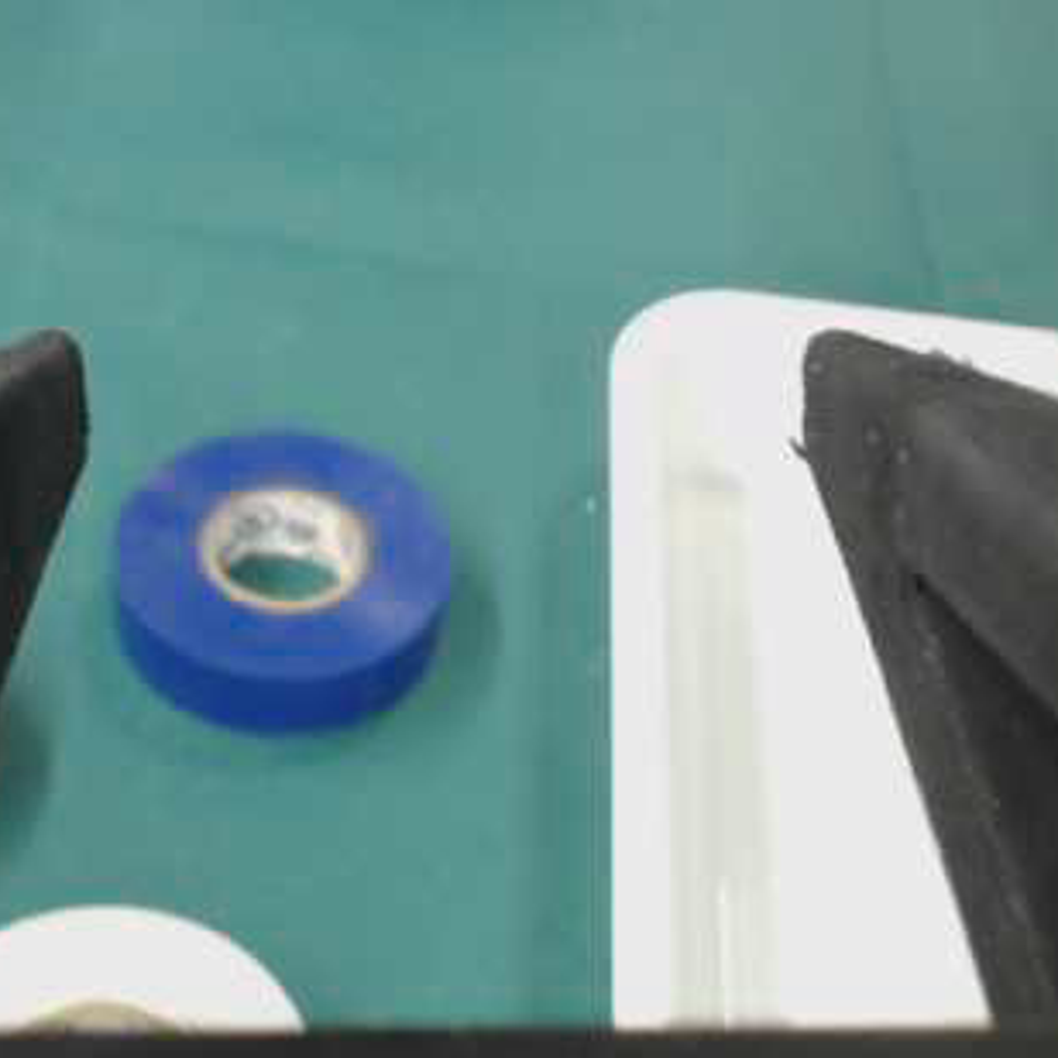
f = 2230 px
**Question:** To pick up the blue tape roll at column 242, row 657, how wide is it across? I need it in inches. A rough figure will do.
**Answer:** approximately 3 inches

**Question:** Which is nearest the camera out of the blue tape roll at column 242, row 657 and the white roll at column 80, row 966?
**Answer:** the white roll

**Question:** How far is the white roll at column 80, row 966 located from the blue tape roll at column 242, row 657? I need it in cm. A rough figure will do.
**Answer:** approximately 8 centimetres

